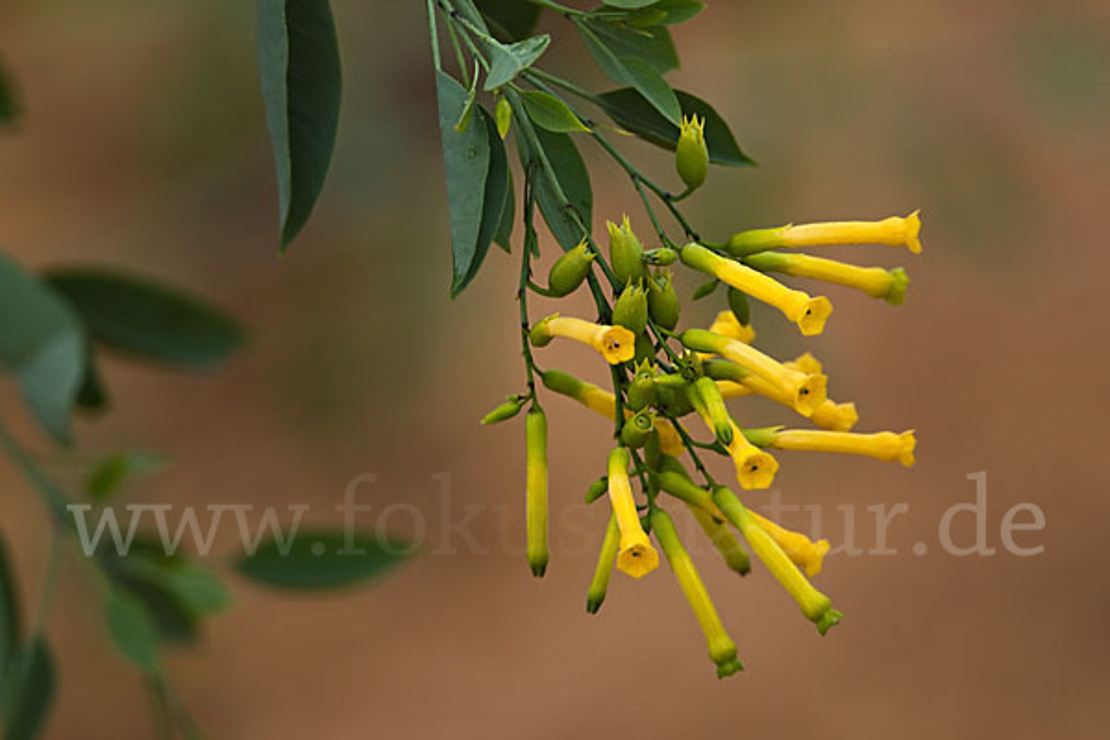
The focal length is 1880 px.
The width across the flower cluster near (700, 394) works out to 7.5 cm.
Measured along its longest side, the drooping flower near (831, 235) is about 3.7 cm.
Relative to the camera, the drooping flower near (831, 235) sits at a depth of 36.5 cm.
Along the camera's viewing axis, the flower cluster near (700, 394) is 34.9 cm out.
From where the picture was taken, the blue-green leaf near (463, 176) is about 33.9 cm away.
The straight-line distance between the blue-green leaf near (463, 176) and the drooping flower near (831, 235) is 7.5 cm.
